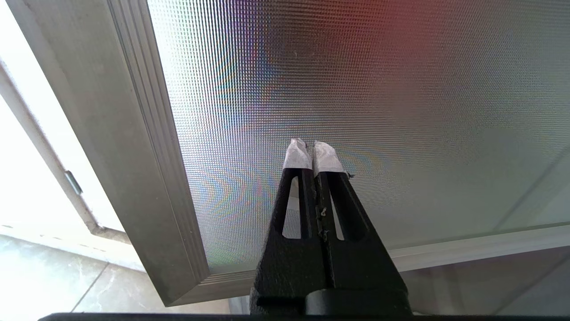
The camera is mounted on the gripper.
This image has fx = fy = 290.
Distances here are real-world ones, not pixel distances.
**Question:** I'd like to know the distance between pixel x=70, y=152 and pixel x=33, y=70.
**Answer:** 25.3cm.

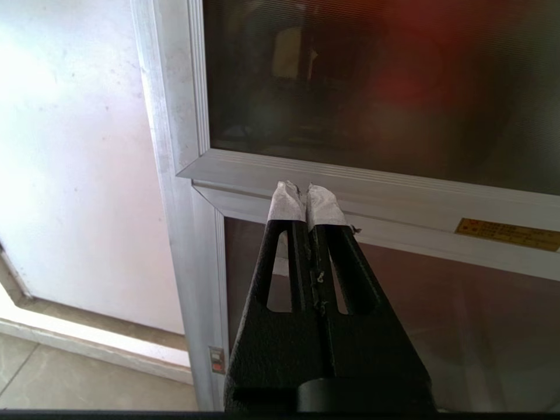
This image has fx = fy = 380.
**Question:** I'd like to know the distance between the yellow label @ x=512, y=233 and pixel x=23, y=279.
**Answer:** 115.5cm.

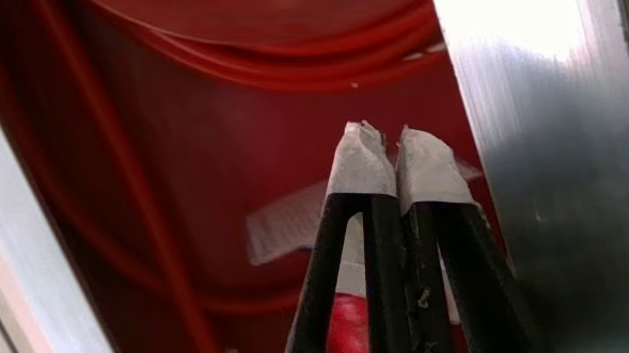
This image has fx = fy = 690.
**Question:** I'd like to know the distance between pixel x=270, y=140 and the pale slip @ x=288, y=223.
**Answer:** 10.2cm.

